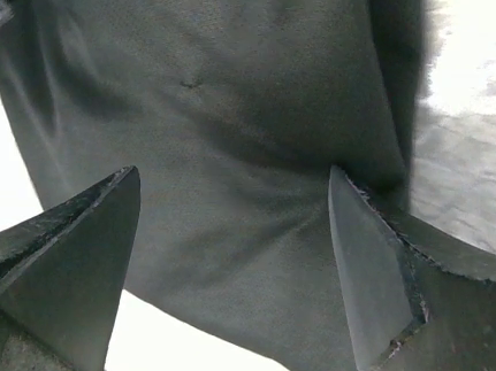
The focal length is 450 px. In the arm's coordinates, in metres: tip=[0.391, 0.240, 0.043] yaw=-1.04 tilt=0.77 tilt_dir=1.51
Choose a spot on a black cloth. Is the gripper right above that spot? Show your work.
Black cloth: at (214, 35)
Where the gripper would land: (254, 163)
Gap right in the picture ≈ -0.011 m
Gap up in the picture ≈ 0.045 m
Picture right, in the arm's axes = (cos(yaw), sin(yaw)) = (cos(-1.04), sin(-1.04)) = (0.506, -0.862)
Picture up, in the arm's axes = (-sin(yaw), cos(yaw)) = (0.862, 0.506)
Move = gap right × picture right + gap up × picture up = -0.011 × (0.506, -0.862) + 0.045 × (0.862, 0.506) = (0.033, 0.032) m
Goal = tip + move = (0.391, 0.240) + (0.033, 0.032) = (0.424, 0.272) m
Distance to move = √(0.033² + 0.032²) = 0.046 m
Lined up (within 0.02 m)? 0.046 ≥ 0.02, so no
